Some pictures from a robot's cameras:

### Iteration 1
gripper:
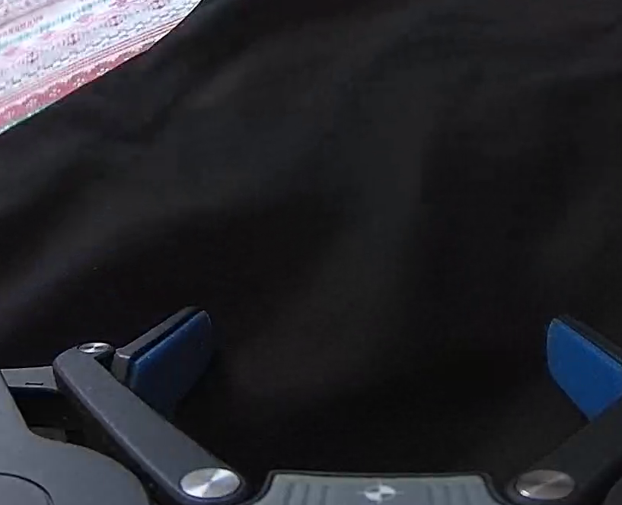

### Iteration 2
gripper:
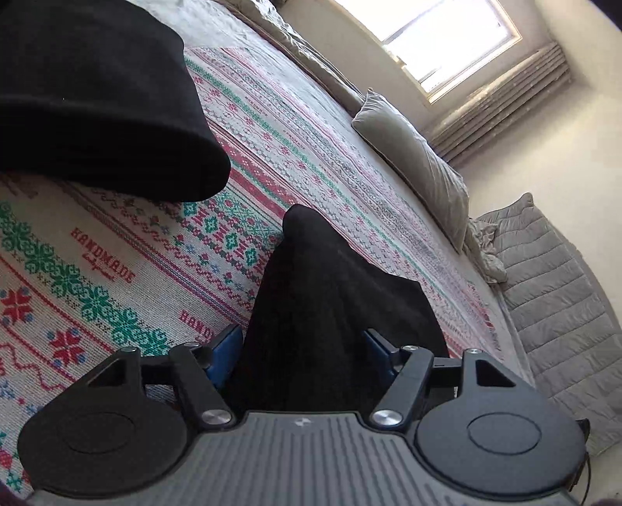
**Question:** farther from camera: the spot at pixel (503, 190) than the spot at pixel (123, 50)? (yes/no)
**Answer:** yes

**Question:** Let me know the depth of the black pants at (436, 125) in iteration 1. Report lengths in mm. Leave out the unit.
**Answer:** 202

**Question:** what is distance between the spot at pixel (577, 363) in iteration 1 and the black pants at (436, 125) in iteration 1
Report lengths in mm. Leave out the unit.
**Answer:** 114

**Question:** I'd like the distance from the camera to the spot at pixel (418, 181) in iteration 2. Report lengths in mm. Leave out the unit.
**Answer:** 933

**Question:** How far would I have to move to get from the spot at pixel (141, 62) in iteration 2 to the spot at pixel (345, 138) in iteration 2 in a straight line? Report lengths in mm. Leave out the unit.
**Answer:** 588

